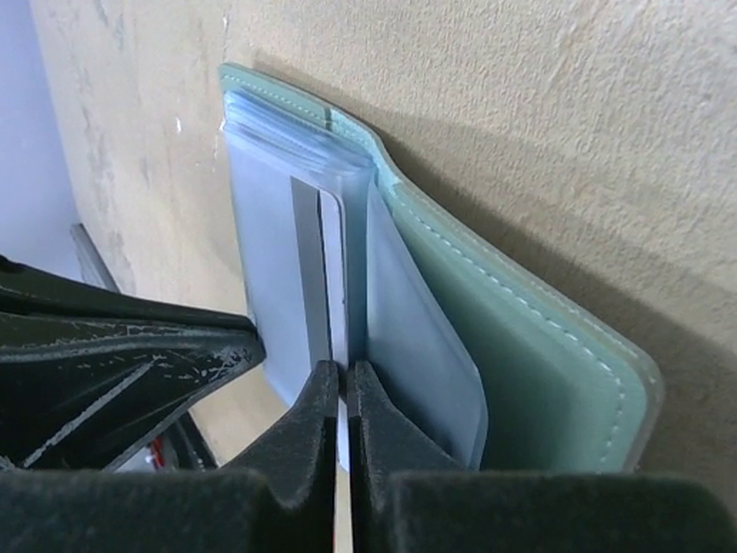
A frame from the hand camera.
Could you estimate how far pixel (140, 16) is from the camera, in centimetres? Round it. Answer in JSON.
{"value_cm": 26}
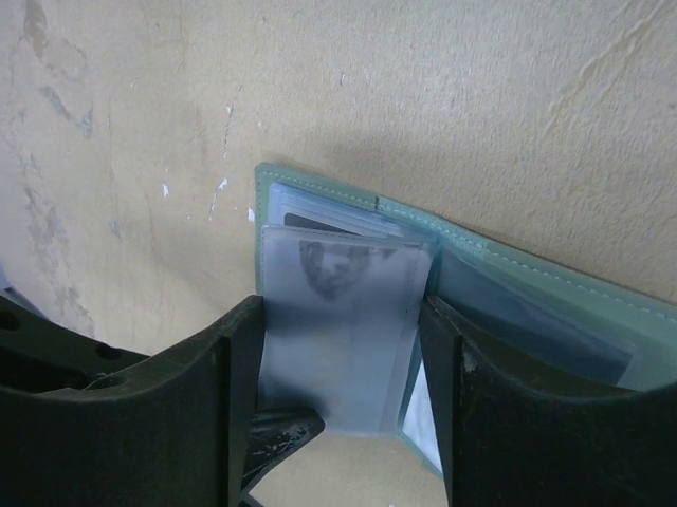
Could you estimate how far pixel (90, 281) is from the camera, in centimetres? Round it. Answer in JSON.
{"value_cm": 36}
